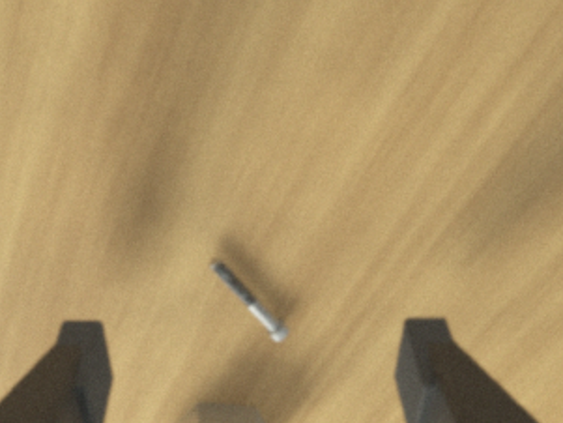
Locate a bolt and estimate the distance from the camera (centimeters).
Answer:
(249,300), 13.9 centimeters

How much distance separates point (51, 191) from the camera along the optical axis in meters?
0.124

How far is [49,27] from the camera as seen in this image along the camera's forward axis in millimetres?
105

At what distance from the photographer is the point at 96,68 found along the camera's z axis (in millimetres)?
110

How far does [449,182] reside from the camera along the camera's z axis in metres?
0.128

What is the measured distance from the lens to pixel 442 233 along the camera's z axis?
0.136 meters

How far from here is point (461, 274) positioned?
0.143m
